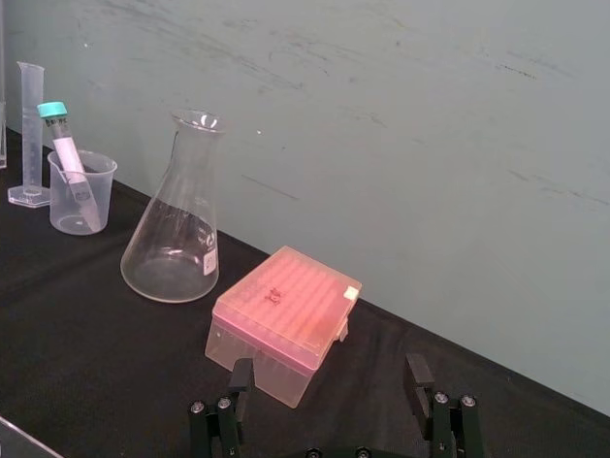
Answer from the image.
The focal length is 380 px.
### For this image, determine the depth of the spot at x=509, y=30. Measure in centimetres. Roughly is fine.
51 centimetres

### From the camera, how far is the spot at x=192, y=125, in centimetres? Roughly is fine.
28 centimetres

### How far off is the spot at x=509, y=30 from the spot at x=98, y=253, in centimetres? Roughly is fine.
58 centimetres

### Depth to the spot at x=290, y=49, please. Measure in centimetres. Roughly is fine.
62 centimetres

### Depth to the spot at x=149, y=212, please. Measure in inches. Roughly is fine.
12 inches

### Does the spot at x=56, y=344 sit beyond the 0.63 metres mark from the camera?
no

